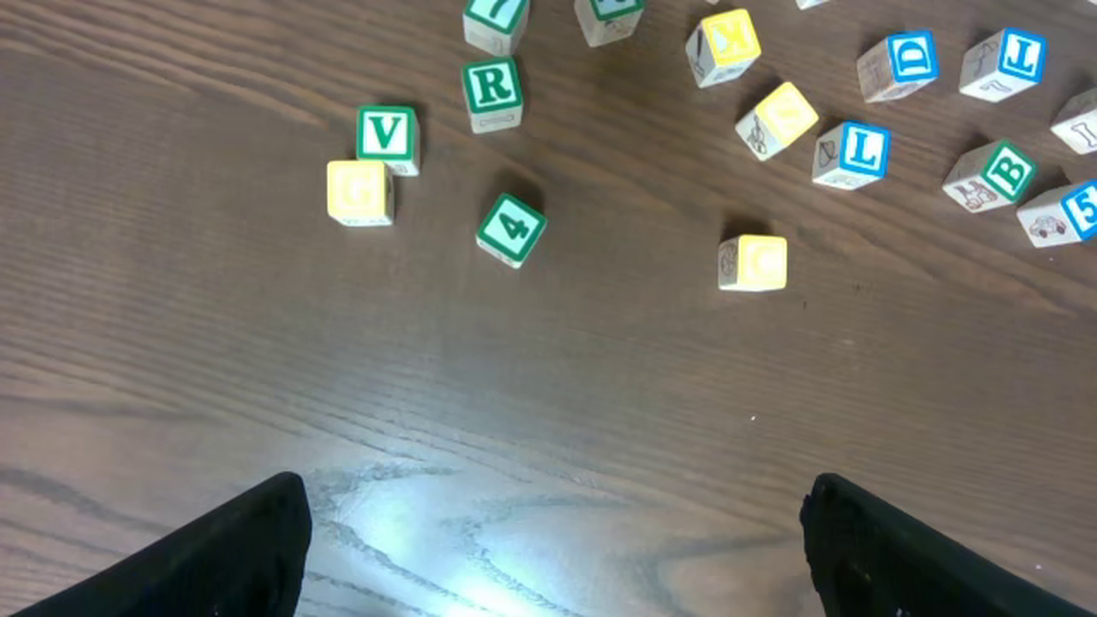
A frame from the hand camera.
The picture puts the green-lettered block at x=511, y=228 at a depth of 12.1 inches.
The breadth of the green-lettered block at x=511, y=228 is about 1.2 inches.
